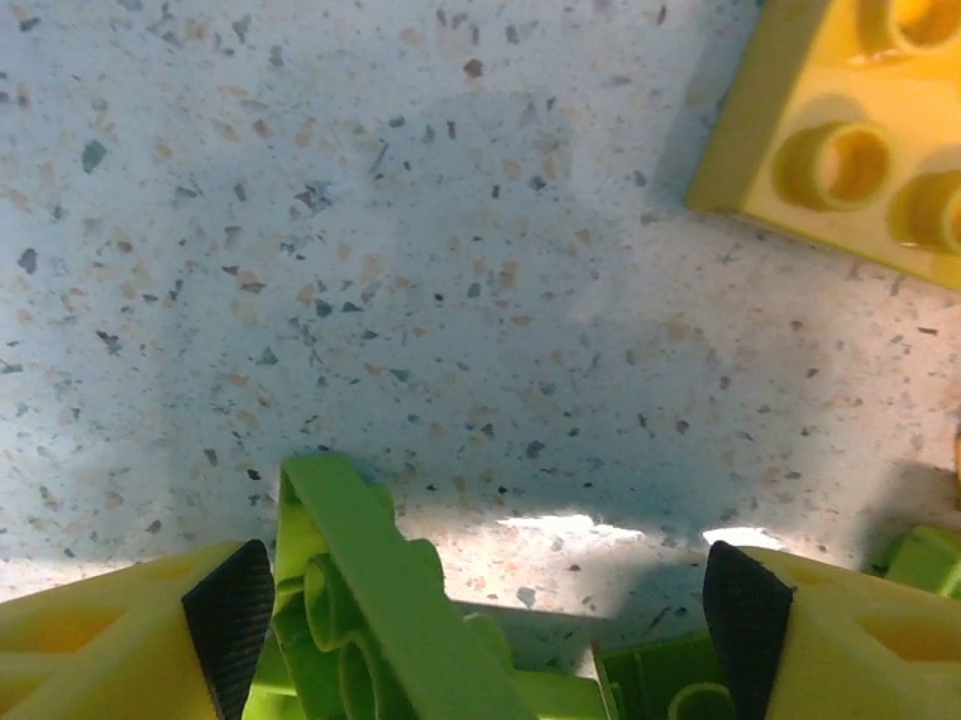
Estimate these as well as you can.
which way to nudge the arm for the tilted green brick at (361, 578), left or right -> That's left.
